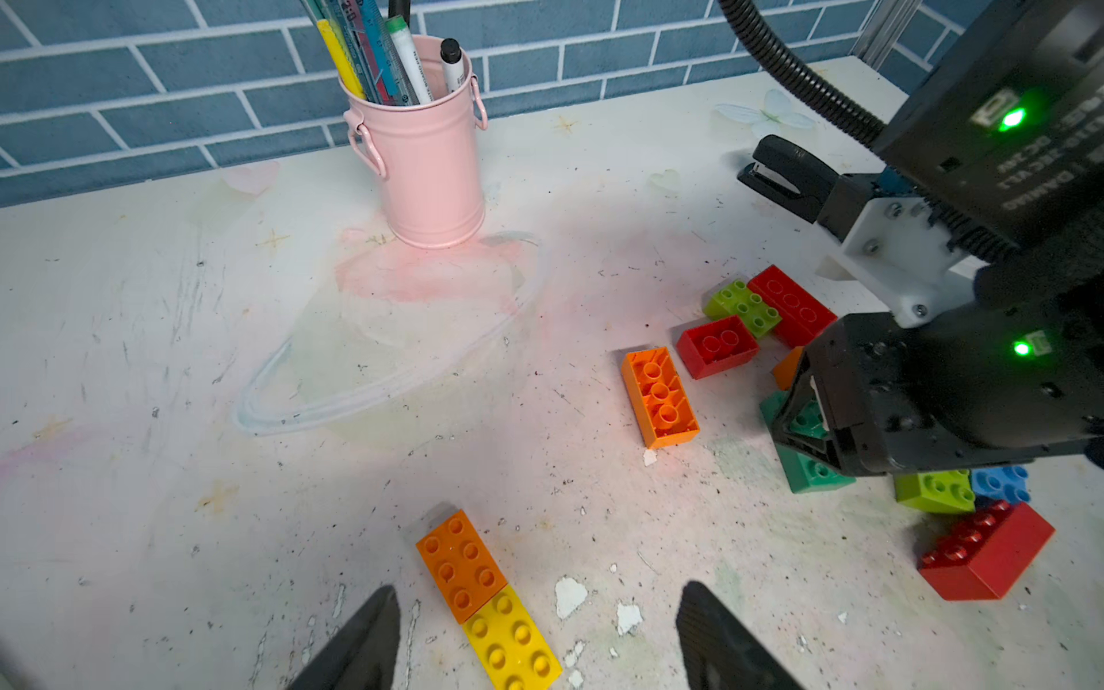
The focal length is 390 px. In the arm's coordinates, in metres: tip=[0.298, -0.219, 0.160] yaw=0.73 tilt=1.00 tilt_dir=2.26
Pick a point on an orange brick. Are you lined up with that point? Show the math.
Orange brick: pixel (459, 562)
Spot straight below the gripper: (524, 601)
Offset right in the picture ≈ -0.037 m
Offset up in the picture ≈ 0.018 m
Picture right, in the arm's axes = (cos(yaw), sin(yaw)) = (cos(0.73), sin(0.73)) = (0.745, 0.667)
Picture up, in the arm's axes = (-sin(yaw), cos(yaw)) = (-0.667, 0.745)
Move = offset right · picture right + offset up · picture up = -0.037 · (0.745, 0.667) + 0.018 · (-0.667, 0.745) = (-0.040, -0.011) m
New position = tip + move = (0.298, -0.219) + (-0.040, -0.011) = (0.258, -0.230) m
Distance to move = √((-0.040)² + (-0.011)²) = 0.041 m
Lined up (within 0.02 m)? 0.041 ≥ 0.02, so no
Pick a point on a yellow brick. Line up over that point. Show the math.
Yellow brick: pixel (513, 646)
Spot straight below the gripper: (524, 601)
Offset right in the picture ≈ -0.005 m
Offset up in the picture ≈ -0.019 m
Picture right, in the arm's axes = (cos(yaw), sin(yaw)) = (cos(0.73), sin(0.73)) = (0.745, 0.667)
Picture up, in the arm's axes = (-sin(yaw), cos(yaw)) = (-0.667, 0.745)
Move = offset right · picture right + offset up · picture up = -0.005 · (0.745, 0.667) + (-0.019) · (-0.667, 0.745) = (0.009, -0.017) m
New position = tip + move = (0.298, -0.219) + (0.009, -0.017) = (0.307, -0.236) m
Distance to move = √(0.009² + (-0.017)²) = 0.019 m
Lined up before moving (within 0.02 m)? 0.019 < 0.02, so yes
